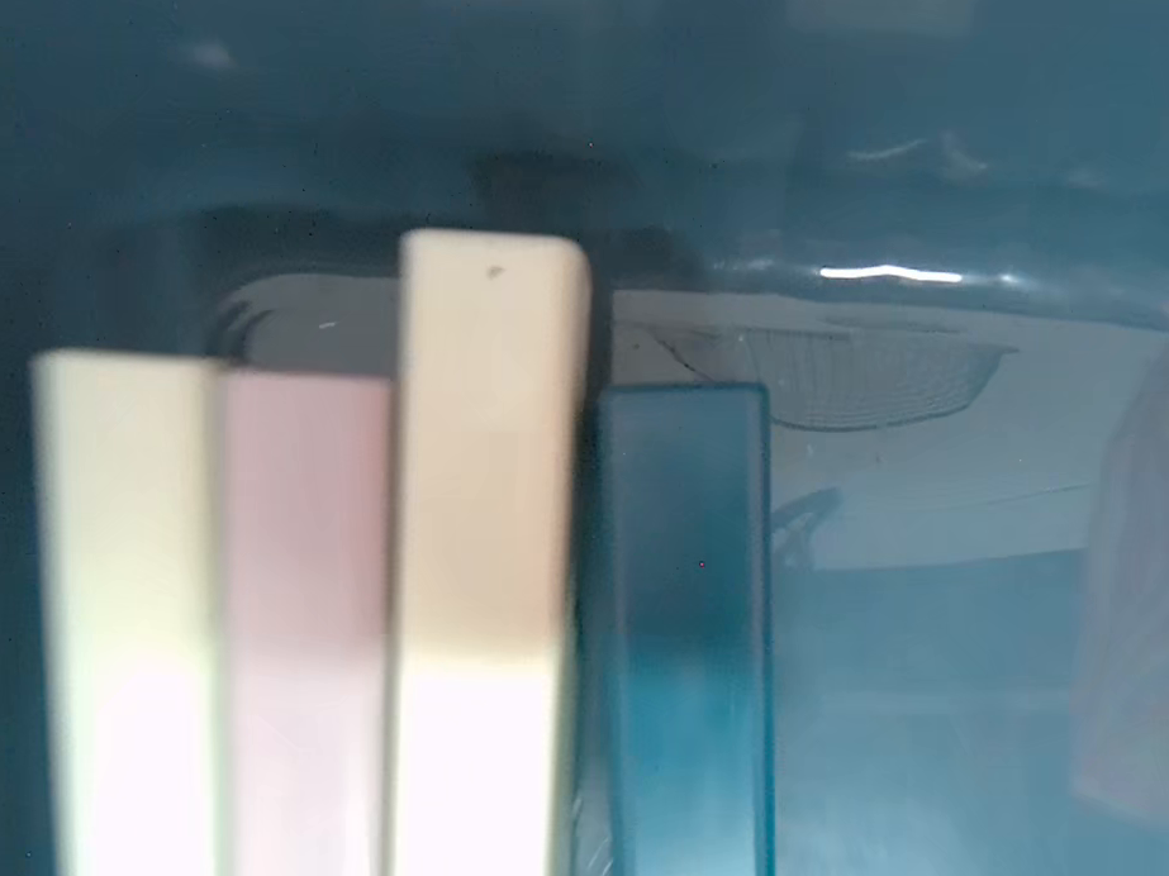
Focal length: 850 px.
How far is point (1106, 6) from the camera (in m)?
0.10
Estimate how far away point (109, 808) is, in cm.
14.2
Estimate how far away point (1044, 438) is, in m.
0.17
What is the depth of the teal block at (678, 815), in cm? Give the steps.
Physical span ≈ 2.7 cm
Opposite edges: (611, 816), (774, 814)
Span in the image = √((774 − 611)² + (816 − 814)²) = 163 px
Depth = focal length × physical span / span in the image = 850 × 2.7 / 163 = 14.1 cm
